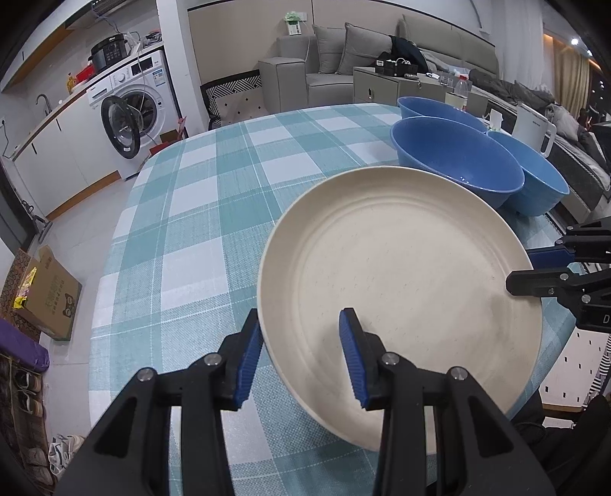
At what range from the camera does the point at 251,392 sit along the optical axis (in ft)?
0.49

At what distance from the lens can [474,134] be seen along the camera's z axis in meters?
0.23

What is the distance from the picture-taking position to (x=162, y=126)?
1206 millimetres

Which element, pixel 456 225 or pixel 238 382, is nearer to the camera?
pixel 238 382

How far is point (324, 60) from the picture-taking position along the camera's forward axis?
54.65 inches

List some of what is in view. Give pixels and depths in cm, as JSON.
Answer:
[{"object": "checked table", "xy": [199, 213], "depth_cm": 28.3}, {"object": "washing machine", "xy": [133, 111], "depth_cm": 90.6}, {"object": "cream plate", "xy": [401, 282], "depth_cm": 14.8}]

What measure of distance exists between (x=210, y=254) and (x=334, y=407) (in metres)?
0.20

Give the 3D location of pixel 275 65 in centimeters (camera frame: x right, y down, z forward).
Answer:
(-16.3, -108.3, 102.1)

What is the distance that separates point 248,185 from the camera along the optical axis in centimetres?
31.2

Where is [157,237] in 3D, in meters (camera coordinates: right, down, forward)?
(-0.191, -0.021, 0.262)

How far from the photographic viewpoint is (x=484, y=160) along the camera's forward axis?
226mm

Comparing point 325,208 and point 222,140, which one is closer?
point 325,208

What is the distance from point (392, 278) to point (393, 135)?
163 mm

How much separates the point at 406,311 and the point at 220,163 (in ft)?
1.20

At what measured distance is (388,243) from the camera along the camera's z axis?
16.5 centimetres

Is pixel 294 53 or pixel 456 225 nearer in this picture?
pixel 456 225

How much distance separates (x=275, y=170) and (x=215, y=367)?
30.8cm

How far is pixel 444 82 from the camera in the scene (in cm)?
73.9
